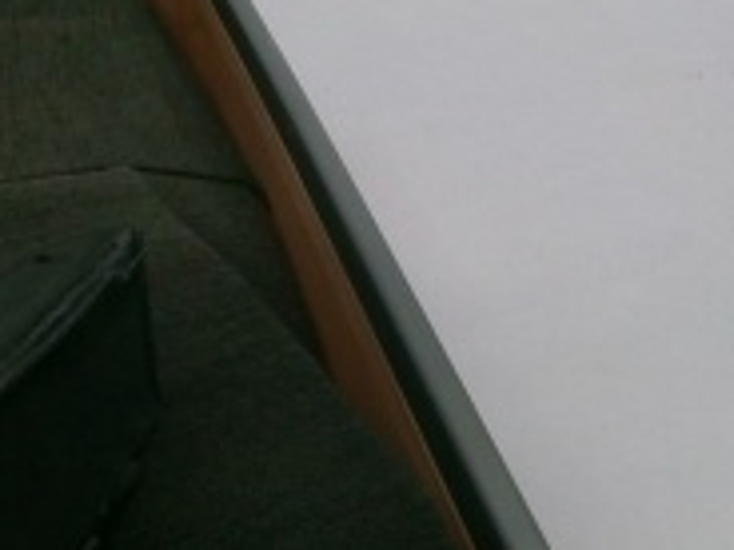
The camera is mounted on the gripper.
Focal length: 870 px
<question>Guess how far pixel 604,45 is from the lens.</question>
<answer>348 mm.</answer>
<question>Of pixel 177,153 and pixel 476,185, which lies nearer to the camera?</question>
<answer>Pixel 177,153.</answer>
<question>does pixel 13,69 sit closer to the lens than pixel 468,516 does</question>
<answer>Nope.</answer>
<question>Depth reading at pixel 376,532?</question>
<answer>101 mm.</answer>
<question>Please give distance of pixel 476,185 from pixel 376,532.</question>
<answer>193 mm.</answer>
